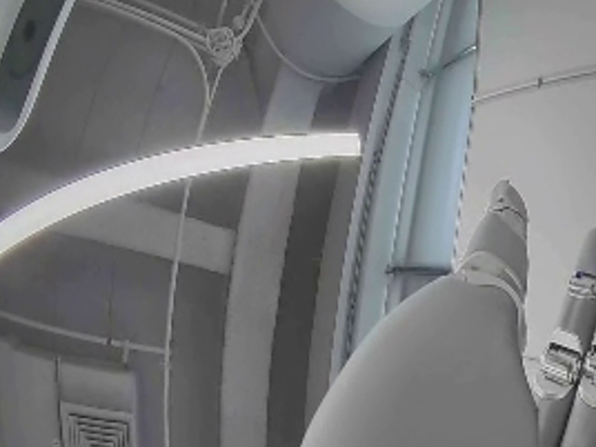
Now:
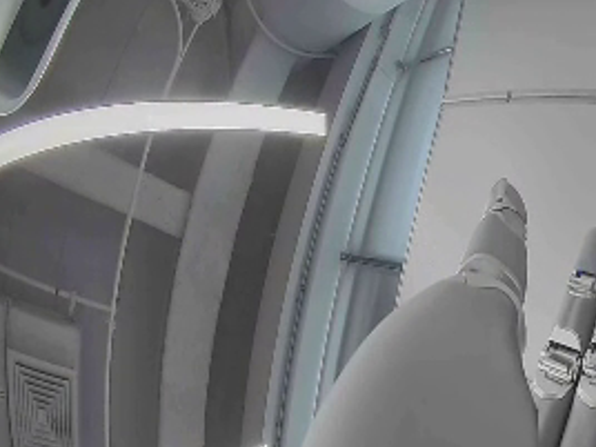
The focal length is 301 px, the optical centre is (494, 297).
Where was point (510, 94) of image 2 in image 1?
[541, 80]
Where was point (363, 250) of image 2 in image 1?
[408, 260]
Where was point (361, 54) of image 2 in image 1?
[385, 69]
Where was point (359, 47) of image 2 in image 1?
[382, 63]
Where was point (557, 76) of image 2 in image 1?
[587, 53]
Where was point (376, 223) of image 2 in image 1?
[419, 232]
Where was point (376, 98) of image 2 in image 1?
[406, 110]
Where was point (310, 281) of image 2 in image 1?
[359, 298]
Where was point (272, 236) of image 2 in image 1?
[318, 260]
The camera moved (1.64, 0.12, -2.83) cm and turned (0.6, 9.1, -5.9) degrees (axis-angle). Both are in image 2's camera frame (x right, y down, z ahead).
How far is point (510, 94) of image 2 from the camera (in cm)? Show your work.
In image 1: (541, 80)
Lens distortion: too large to triangulate
Depth ≈ 103.4 cm
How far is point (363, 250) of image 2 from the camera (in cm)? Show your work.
In image 1: (408, 260)
Lens distortion: too large to triangulate
Depth ≈ 180.1 cm
